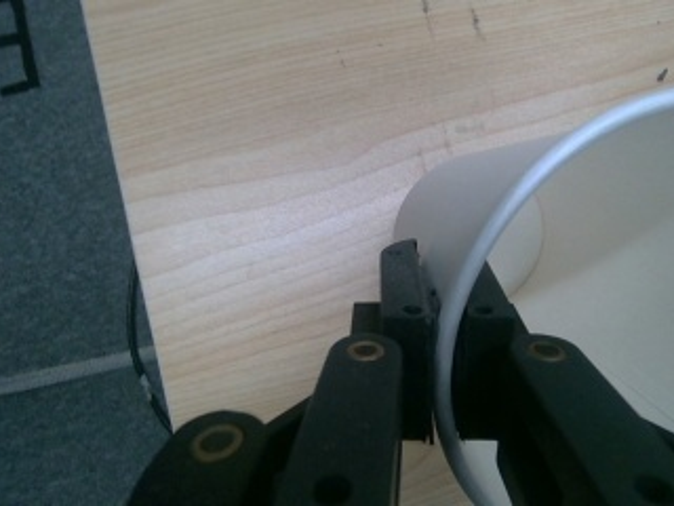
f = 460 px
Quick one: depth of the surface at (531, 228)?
194 millimetres

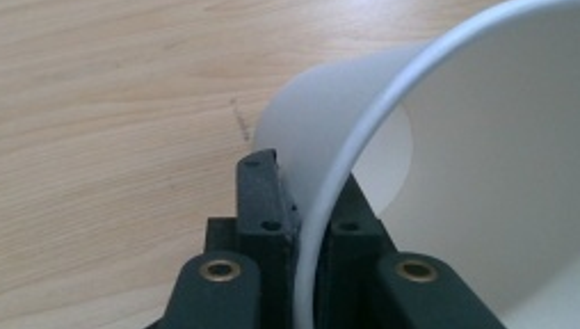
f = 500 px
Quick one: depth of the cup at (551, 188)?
165 millimetres

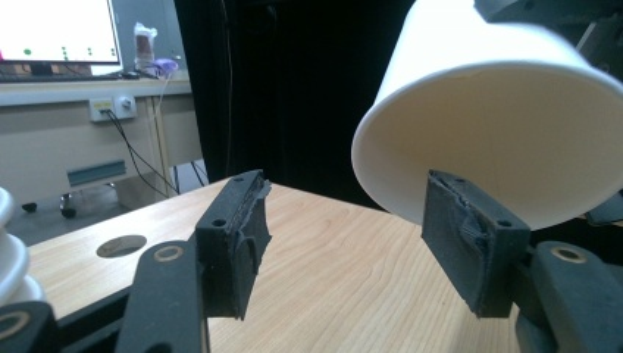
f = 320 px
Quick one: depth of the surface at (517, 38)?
74 millimetres

